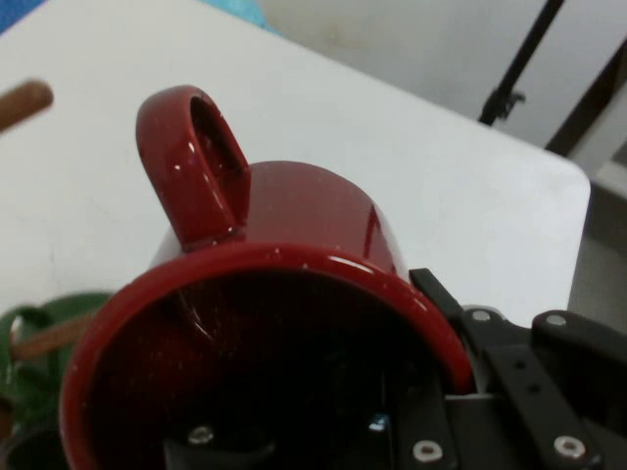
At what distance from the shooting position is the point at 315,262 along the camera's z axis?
0.118 m

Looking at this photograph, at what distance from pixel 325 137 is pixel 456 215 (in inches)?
5.67

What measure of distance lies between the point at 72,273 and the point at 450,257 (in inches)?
11.66

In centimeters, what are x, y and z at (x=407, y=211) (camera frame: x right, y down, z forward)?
(8.2, -2.0, 52.0)

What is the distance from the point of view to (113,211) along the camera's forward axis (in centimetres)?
47.4

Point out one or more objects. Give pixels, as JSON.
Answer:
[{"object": "green mug", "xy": [82, 306]}, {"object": "red mug", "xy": [256, 324]}]

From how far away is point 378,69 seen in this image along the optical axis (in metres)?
1.220

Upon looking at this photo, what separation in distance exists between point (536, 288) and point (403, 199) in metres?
0.134

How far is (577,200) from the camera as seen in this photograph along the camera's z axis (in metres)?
0.566

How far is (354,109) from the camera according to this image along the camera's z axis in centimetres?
60.3

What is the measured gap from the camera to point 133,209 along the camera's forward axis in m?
0.480

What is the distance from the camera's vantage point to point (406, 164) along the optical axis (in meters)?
0.556

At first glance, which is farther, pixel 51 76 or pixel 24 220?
pixel 51 76

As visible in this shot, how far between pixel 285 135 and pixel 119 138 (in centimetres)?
14.9

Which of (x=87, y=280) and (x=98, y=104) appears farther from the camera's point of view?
(x=98, y=104)

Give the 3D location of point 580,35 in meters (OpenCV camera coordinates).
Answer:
(0.474, -0.355, 1.066)

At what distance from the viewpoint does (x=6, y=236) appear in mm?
438

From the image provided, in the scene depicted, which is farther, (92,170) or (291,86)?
(291,86)
